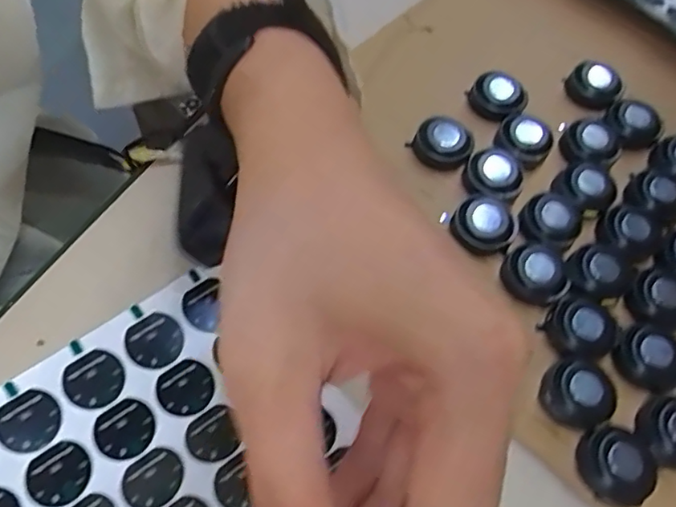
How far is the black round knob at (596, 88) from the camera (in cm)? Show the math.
Opposite edges: (573, 69), (614, 101)
Actual span ≈ 3.0 cm
Apparent span = √((614 - 573)² + (101 - 69)²) = 52 px
Focal length ≈ 560 px
Distance from the camera = focal length · actual span / apparent span = 560 · 3.0 / 52 = 32.3 cm
